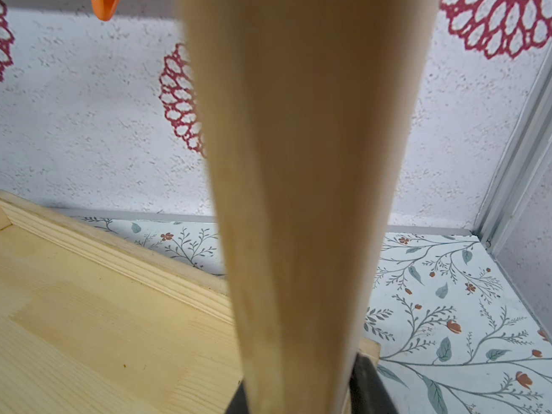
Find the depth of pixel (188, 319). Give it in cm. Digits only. 32.9
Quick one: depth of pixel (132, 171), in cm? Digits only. 52.2
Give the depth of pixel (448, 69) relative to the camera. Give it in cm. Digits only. 36.5
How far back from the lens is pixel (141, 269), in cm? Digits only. 36.3
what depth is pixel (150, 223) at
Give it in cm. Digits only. 49.4
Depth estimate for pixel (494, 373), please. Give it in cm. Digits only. 26.3
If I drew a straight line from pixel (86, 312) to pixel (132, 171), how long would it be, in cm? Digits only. 24.9
